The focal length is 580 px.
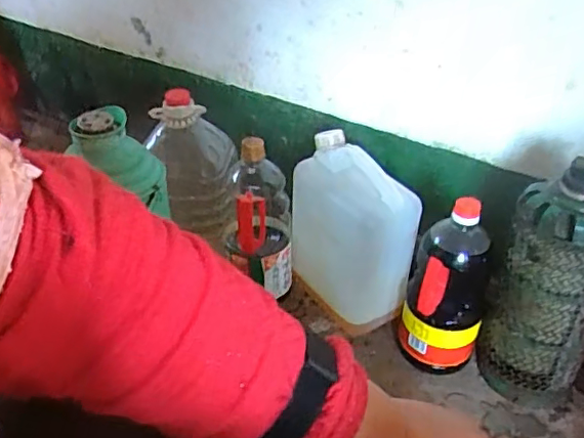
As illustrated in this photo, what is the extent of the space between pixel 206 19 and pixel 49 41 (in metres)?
0.473

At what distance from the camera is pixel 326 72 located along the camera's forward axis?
1057 mm

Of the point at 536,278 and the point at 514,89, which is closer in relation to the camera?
the point at 536,278

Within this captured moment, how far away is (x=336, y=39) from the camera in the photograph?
1.002 m

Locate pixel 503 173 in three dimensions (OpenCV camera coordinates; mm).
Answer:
(344, -74, 951)

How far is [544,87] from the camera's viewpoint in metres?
0.881

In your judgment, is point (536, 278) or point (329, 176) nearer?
point (536, 278)

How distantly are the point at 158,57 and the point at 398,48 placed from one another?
529 millimetres

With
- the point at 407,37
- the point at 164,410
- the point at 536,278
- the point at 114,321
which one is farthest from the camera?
the point at 407,37

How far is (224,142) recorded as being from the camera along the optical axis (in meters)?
0.971

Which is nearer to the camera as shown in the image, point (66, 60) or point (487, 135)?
point (487, 135)

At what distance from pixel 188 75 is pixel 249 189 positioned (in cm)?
40.5

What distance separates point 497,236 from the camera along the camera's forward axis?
983mm

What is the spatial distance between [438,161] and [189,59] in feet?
1.795

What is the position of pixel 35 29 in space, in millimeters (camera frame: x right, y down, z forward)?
(-615, -455, 1401)

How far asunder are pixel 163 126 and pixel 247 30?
284mm

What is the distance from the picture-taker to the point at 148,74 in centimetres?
127.3

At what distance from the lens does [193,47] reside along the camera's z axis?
1.179m

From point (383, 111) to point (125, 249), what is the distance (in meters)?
0.835

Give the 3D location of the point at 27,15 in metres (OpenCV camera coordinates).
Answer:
(-0.638, -0.490, 1.410)

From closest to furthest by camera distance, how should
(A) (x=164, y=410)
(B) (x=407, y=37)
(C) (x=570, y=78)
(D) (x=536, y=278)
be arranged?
(A) (x=164, y=410), (D) (x=536, y=278), (C) (x=570, y=78), (B) (x=407, y=37)

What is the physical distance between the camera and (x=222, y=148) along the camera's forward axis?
94.3 cm

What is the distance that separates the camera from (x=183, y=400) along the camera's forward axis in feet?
0.924
